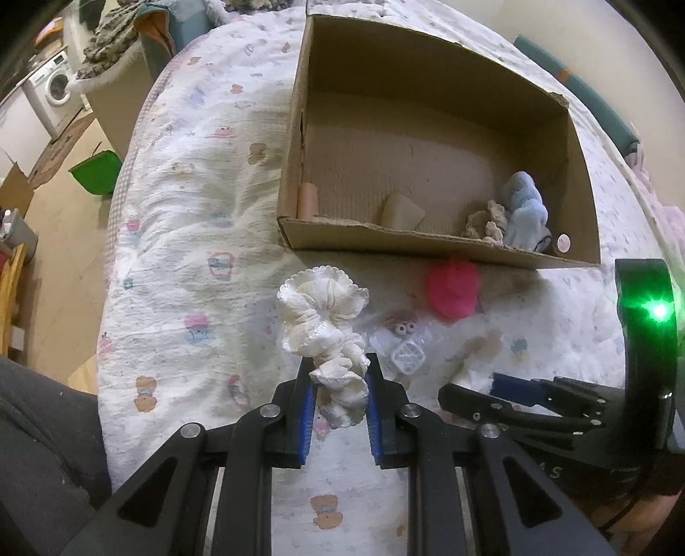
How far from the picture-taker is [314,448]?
0.153m

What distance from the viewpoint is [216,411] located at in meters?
0.160

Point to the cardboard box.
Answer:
(385, 240)

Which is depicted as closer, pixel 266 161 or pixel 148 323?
pixel 148 323

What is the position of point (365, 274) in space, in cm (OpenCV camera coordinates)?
(2.1, -1.3, 20.4)

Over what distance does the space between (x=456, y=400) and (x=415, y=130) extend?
0.834 feet

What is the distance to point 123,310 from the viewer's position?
6.12 inches

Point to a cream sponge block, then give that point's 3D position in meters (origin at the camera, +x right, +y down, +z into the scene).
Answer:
(400,210), at (0.054, -0.071, 0.219)

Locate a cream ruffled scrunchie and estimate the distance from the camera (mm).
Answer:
(326, 321), 106 mm

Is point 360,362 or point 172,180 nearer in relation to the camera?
point 360,362

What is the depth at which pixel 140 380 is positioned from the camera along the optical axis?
0.485 feet

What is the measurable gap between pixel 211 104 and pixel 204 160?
0.371 ft

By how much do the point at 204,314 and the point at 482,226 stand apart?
10.00 inches

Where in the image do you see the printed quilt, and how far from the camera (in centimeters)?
(180, 240), 18.4 centimeters

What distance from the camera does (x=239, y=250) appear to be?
18.9 cm

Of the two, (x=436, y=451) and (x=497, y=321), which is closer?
(x=436, y=451)

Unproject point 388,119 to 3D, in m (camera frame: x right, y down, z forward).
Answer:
(0.052, -0.179, 0.229)

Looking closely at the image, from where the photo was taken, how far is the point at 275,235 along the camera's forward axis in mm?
209

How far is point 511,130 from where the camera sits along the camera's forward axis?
9.11 inches

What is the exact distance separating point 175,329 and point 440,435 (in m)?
0.184

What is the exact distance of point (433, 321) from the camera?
201 millimetres

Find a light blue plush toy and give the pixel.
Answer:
[525, 210]
